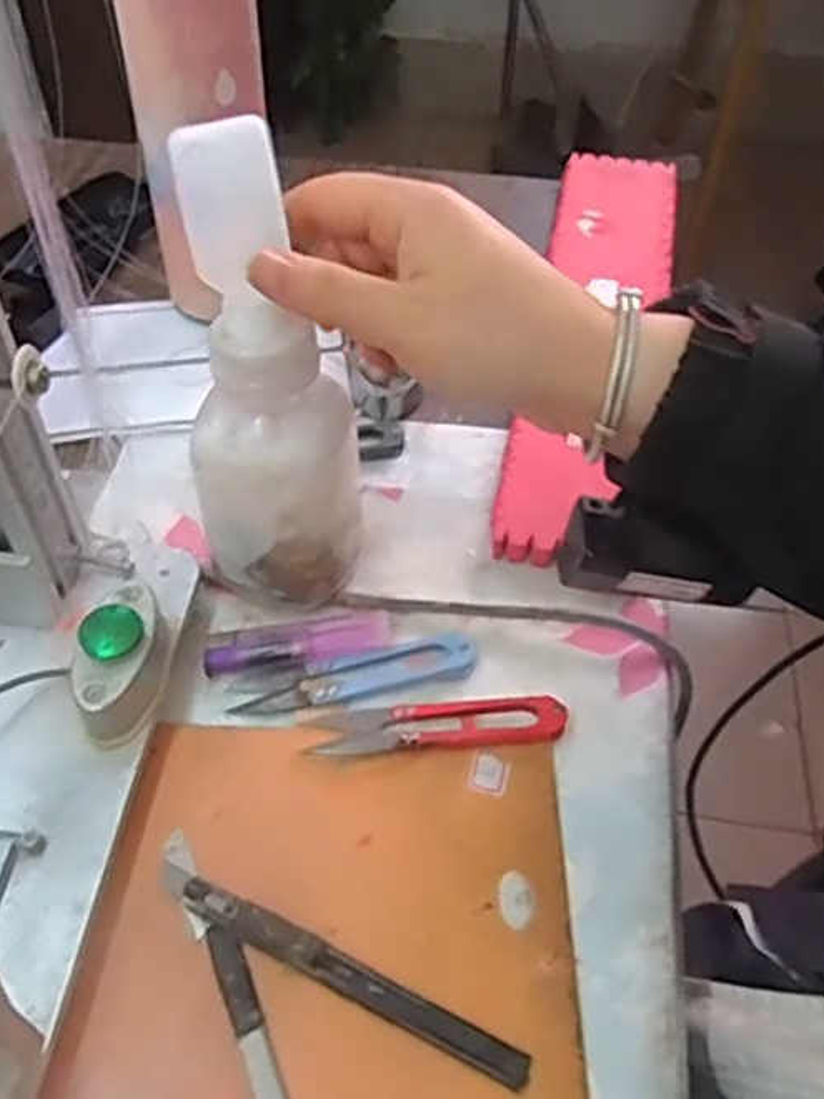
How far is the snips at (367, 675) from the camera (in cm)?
39.7
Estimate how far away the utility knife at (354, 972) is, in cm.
32.2
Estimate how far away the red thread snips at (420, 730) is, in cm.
38.2
